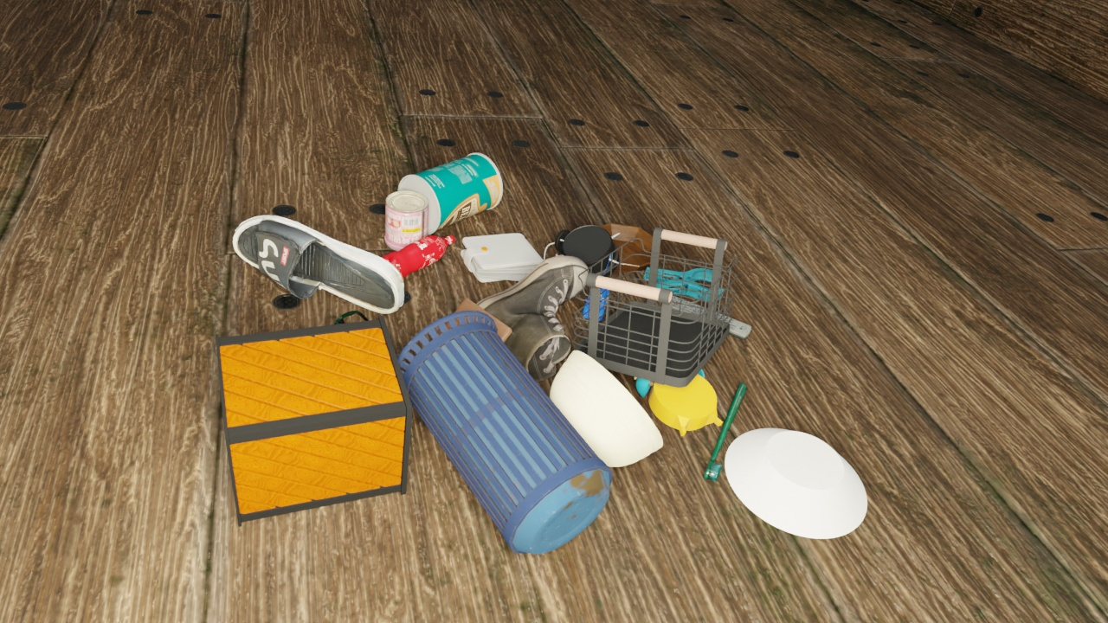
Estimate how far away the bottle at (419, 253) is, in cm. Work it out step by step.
Edge pixels: (394, 266), (455, 237)
Actual size across the view ≈ 10.2 cm
Size in the image = √((455 - 394)² + (266 - 237)²) = 68 px
Focal length ≈ 790 px
Distance from the camera = focal length · actual size / size in the image = 790 · 10.2 / 68 = 118.5 cm
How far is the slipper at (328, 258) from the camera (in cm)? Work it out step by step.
Edge pixels: (233, 233), (403, 305)
Actual size across the view ≈ 25.2 cm
Size in the image = √((403 - 233)² + (305 - 233)²) = 185 px
Distance from the camera = focal length · actual size / size in the image = 790 · 25.2 / 185 = 107.6 cm
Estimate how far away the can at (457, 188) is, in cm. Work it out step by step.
Edge pixels: (399, 190), (486, 155)
Actual size across the view ≈ 15.5 cm
Size in the image = √((486 - 399)² + (190 - 155)²) = 94 px
Distance from the camera = focal length · actual size / size in the image = 790 · 15.5 / 94 = 130.3 cm
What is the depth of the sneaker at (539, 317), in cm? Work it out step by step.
Edge pixels: (505, 342), (585, 286)
Actual size across the view ≈ 13.5 cm
Size in the image = √((585 - 505)² + (342 - 286)²) = 98 px
Distance from the camera = focal length · actual size / size in the image = 790 · 13.5 / 98 = 108.8 cm
